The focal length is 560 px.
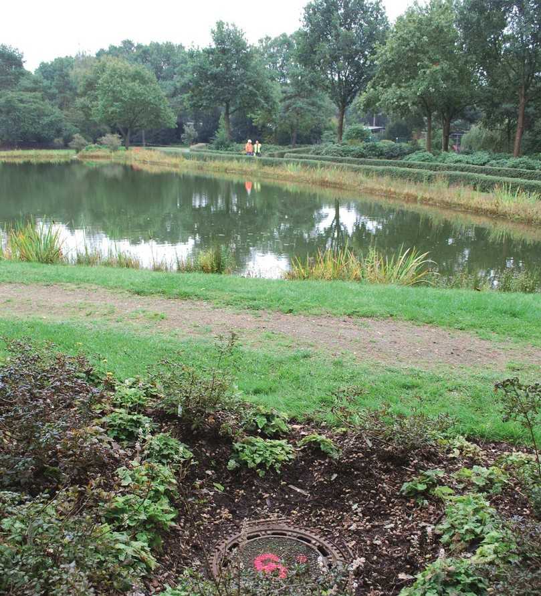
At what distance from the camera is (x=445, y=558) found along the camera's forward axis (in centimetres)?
262

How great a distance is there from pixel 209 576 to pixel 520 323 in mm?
5073

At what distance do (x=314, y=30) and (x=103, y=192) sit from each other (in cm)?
2460

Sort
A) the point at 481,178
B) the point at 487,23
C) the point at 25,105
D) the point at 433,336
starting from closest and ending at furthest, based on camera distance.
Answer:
the point at 433,336 → the point at 481,178 → the point at 487,23 → the point at 25,105

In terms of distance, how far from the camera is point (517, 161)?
23672 millimetres

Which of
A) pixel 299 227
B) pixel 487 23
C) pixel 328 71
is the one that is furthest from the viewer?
pixel 328 71

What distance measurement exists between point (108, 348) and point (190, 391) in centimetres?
163

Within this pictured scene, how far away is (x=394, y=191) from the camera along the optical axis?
22.7 m

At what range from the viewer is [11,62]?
62.8 meters

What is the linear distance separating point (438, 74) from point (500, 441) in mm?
27589

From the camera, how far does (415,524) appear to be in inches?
117

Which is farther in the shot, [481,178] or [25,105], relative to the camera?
[25,105]

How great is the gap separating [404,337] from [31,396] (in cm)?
368

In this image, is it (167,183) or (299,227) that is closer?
(299,227)

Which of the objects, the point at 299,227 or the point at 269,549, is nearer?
the point at 269,549

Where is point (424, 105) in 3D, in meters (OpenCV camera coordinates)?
(8.40, -10.48, 30.36)

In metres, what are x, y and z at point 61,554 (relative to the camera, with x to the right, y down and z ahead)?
(-0.81, 0.99, 2.15)

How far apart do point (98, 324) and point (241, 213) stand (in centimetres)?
1279

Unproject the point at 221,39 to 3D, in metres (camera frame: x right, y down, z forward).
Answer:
(-4.13, -21.53, 46.56)

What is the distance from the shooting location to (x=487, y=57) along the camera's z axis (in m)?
28.5

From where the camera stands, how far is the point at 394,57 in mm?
30094

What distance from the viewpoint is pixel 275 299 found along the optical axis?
694 cm

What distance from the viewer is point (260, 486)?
11.0ft
